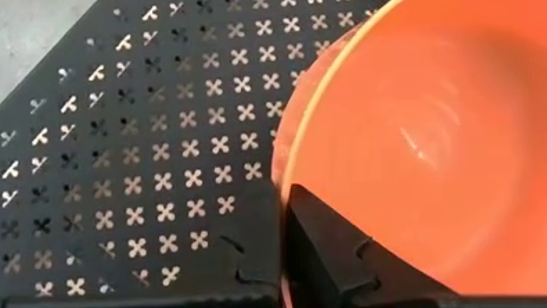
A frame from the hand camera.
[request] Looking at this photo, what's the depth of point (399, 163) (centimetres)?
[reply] 15.1
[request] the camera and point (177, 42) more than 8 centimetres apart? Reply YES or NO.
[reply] YES
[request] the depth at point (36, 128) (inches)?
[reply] 6.5
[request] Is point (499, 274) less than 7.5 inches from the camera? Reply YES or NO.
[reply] YES
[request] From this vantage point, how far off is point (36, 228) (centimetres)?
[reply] 16.0
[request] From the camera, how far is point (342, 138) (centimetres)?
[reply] 13.8
